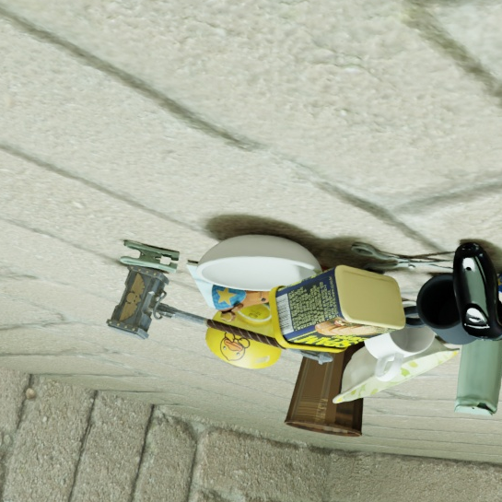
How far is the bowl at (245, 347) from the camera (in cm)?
126.5
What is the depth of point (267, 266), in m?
0.98
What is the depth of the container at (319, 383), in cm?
143.6
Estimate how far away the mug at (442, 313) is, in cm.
105.3
